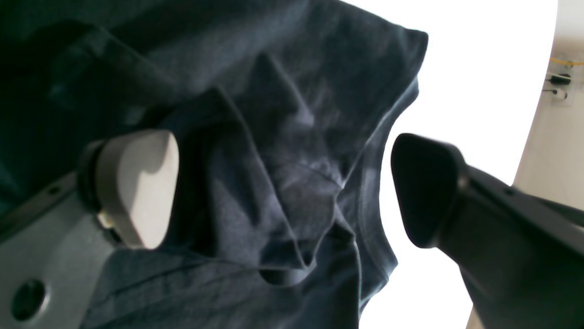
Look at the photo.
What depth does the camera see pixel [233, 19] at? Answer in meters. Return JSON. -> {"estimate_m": 0.171}
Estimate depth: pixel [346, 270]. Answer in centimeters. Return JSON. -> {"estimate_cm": 22.3}
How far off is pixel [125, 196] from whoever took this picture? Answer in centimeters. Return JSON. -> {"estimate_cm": 6.5}
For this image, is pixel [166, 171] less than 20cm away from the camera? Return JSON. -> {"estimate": true}
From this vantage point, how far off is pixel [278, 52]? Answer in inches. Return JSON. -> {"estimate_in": 7.3}
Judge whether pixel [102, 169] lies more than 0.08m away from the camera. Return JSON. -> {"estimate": false}
